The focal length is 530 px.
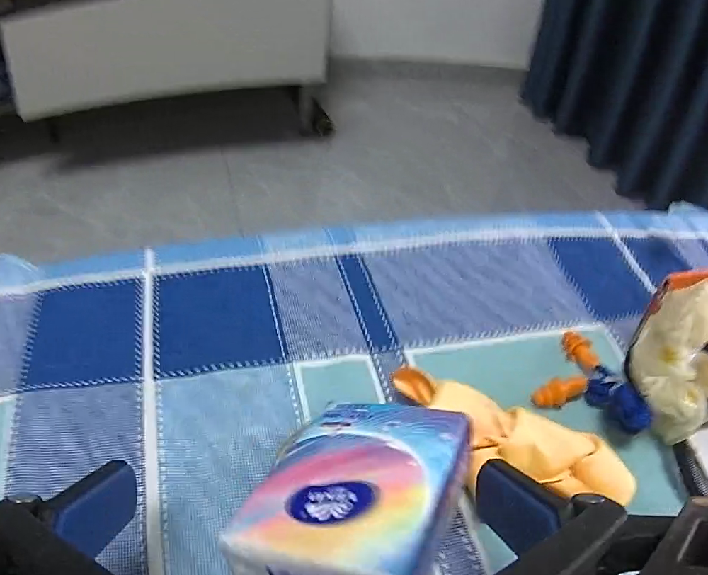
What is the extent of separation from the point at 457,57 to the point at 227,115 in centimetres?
75.9

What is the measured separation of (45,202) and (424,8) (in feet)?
3.753

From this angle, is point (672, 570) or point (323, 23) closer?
point (672, 570)

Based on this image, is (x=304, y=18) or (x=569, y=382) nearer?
(x=569, y=382)

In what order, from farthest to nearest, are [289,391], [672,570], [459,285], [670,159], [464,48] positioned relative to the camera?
[464,48] → [670,159] → [459,285] → [289,391] → [672,570]

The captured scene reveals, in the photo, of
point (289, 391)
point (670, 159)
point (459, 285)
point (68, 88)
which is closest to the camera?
point (289, 391)

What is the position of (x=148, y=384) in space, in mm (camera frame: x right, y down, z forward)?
(-85, 39, 206)

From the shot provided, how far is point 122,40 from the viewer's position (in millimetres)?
808

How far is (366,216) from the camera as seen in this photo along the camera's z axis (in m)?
0.982

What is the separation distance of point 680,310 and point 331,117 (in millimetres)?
1188

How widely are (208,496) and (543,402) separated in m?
0.143

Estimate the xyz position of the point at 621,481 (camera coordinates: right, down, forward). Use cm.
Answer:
(10.4, 7.1, 17.4)

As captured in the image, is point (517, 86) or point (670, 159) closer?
point (670, 159)

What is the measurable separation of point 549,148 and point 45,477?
140.3 centimetres

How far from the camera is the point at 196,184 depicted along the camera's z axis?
1010 mm

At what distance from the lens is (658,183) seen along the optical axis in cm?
108.1

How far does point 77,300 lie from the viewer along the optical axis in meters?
0.237

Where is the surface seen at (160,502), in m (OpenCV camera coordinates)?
(-0.068, 0.076, 0.168)

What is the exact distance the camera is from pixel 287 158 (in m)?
1.111

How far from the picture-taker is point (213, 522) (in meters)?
0.165

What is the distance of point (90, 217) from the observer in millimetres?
906

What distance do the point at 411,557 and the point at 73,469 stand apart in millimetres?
136

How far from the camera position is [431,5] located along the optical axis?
4.543 feet
